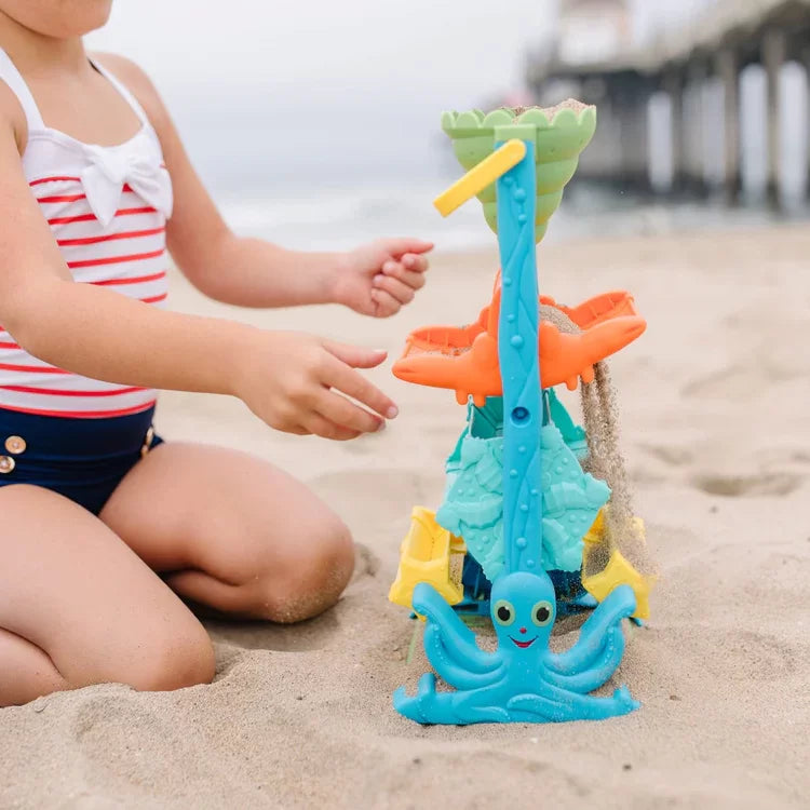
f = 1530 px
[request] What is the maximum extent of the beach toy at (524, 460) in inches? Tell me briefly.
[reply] close to 16.7 inches
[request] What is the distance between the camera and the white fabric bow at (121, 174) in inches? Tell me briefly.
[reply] Maybe 50.3 inches.
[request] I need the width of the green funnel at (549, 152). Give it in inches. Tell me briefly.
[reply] Around 3.5 inches across.
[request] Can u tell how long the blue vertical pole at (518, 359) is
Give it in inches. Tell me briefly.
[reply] 11.7 inches.
